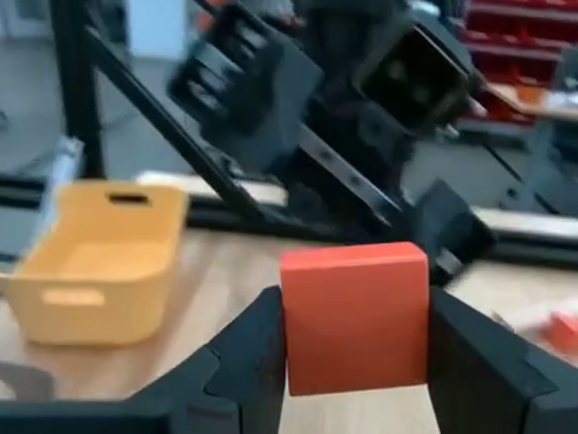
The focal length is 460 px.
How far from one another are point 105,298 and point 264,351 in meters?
0.326

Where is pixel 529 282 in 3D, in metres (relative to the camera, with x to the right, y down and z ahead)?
(0.294, 0.080, 0.546)

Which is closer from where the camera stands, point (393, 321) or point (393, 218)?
point (393, 321)

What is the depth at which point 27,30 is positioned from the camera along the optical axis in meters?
4.950

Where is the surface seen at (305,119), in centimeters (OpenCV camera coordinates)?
(0.9, -4.9, 22.9)

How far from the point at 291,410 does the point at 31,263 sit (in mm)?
279

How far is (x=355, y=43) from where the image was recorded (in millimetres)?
275

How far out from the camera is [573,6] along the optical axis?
3415 millimetres

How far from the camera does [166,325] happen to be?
1.407 feet

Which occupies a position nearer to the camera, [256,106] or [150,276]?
[256,106]

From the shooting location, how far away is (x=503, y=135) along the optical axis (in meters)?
3.762

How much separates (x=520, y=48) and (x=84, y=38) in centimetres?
364.0

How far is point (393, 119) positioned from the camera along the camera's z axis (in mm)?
236

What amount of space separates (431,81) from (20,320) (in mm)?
365

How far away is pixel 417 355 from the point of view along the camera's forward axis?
0.093m

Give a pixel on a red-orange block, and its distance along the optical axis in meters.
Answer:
(355, 318), 0.092 meters

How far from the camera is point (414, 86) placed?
0.229 m

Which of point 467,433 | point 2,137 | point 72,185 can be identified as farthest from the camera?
point 2,137
